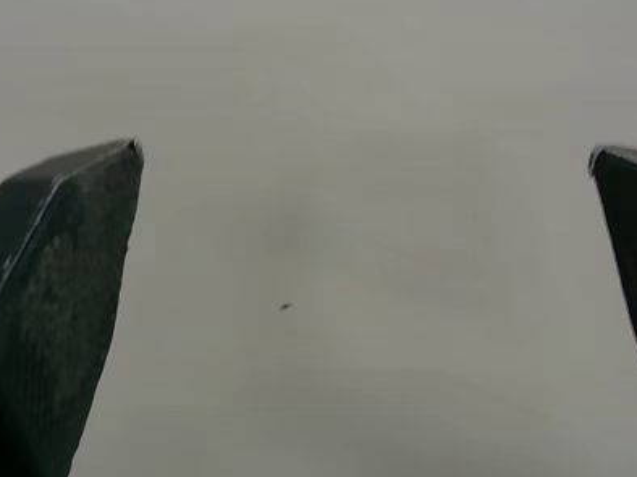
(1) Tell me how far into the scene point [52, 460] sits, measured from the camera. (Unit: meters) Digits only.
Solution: 0.069
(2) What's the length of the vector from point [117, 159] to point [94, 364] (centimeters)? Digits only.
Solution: 2.8
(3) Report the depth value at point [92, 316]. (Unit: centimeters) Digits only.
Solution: 7.8
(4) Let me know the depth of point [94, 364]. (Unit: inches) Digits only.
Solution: 3.1
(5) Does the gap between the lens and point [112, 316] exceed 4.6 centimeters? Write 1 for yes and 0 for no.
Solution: 1
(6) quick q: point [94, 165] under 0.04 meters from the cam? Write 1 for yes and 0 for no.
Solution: 0
